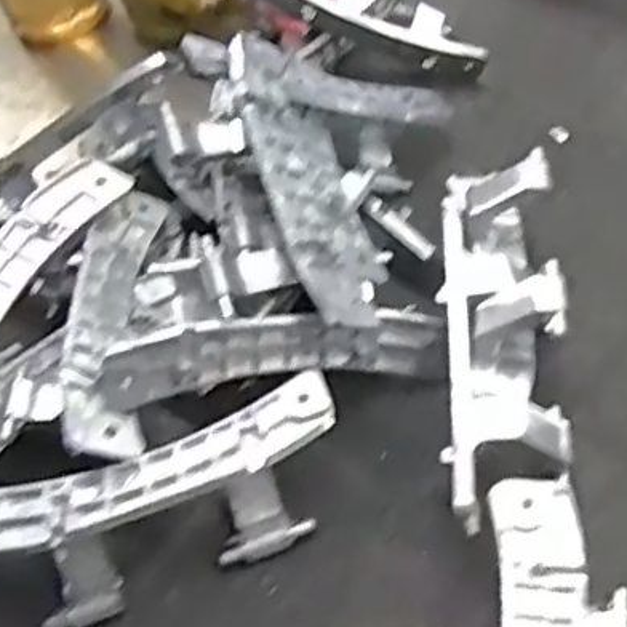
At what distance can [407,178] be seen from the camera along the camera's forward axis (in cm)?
49.4

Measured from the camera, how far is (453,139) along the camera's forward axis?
1.675 feet

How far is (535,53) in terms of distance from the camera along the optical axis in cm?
54.6

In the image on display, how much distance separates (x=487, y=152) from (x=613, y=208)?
0.267 ft

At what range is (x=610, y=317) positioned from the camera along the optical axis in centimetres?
42.6

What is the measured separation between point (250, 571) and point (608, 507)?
0.150 m

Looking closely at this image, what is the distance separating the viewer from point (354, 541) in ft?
1.279

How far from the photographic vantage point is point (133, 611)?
387mm

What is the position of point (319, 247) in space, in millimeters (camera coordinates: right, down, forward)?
(3, -28, 383)

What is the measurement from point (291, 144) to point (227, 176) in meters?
0.070

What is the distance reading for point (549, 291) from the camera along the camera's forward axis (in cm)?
38.2

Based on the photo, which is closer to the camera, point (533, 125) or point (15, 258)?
point (15, 258)

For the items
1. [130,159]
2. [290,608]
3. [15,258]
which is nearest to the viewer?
[290,608]

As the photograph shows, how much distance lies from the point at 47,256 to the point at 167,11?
0.249 m

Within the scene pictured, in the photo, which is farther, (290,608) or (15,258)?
(15,258)

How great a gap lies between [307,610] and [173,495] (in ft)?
0.234

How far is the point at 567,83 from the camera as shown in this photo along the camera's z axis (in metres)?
0.531

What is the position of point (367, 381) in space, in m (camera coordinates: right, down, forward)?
(0.026, 0.031, 0.428)

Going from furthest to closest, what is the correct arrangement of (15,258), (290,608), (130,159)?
(130,159)
(15,258)
(290,608)

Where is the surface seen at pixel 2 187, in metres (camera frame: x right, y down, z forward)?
(-0.168, -0.070, 0.511)

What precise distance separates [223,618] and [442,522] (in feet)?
0.314

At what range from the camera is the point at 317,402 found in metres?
0.382

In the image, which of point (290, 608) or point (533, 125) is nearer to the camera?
point (290, 608)
